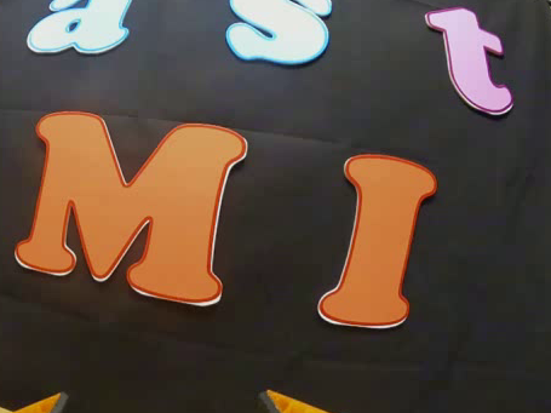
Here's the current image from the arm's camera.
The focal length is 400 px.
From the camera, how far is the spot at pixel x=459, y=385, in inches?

22.2 in.

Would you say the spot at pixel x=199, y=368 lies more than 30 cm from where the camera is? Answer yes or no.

Yes.

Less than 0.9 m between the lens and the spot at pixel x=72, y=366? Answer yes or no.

Yes.

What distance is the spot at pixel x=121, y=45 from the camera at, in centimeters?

58.6 cm.

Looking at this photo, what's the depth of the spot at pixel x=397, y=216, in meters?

0.568 m.

